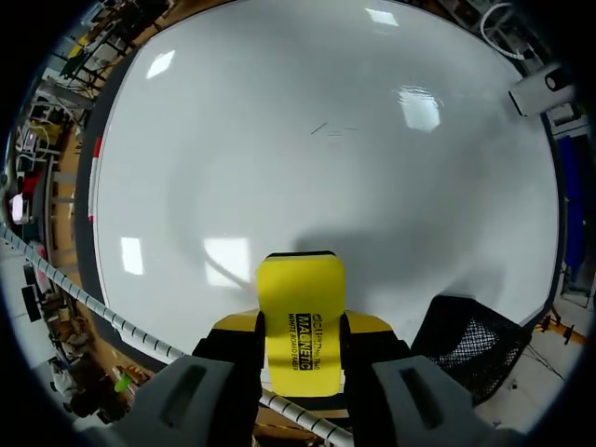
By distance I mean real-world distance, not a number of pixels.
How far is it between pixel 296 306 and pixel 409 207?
0.407ft

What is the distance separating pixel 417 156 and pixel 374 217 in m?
0.072

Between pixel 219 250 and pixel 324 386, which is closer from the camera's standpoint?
pixel 324 386

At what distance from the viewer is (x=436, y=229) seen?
150 mm

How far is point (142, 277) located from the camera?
6.68 inches

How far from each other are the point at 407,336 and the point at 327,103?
0.237 metres

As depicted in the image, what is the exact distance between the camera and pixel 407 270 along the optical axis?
0.153 m

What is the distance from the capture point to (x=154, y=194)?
164 mm

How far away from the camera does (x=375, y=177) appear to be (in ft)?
0.495

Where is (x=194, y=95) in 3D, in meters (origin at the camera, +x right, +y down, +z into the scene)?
(-0.121, -0.148, 0.157)

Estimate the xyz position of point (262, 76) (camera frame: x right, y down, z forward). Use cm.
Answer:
(-4.1, -15.2, 15.2)

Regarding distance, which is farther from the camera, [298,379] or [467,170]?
[467,170]

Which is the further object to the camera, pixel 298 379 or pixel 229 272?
pixel 229 272

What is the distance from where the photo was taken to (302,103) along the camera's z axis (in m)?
0.151

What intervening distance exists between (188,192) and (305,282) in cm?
14.1

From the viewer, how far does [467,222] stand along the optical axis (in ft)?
0.481

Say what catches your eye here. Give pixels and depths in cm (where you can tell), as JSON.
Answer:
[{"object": "mesh holder", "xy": [476, 345]}, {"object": "eraser", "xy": [300, 316], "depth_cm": 9.4}]

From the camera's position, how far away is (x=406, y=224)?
0.151 m
